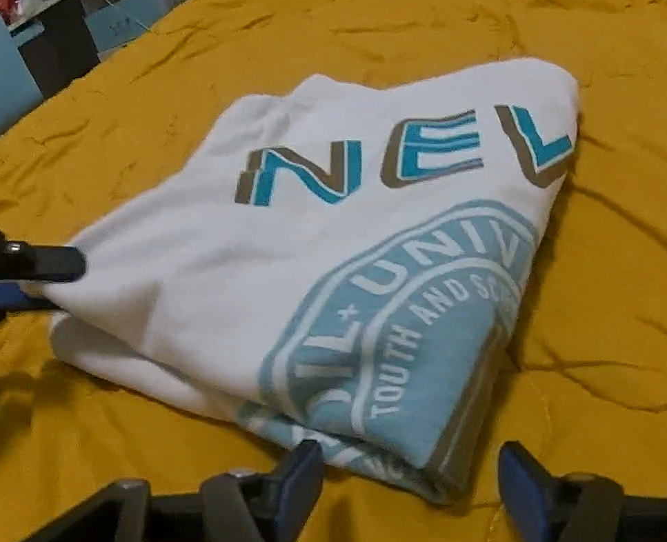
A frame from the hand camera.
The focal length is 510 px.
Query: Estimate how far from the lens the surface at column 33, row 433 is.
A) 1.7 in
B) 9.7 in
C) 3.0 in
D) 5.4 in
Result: B
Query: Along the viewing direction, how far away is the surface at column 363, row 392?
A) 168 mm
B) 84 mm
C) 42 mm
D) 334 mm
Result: A
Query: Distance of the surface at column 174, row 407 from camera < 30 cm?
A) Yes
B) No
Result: A
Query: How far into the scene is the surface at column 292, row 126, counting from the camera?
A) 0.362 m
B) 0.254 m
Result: A
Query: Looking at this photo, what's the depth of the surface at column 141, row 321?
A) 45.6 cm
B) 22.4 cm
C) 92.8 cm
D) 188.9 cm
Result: B
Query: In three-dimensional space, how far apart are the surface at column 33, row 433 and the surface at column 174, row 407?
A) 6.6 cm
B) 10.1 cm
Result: B
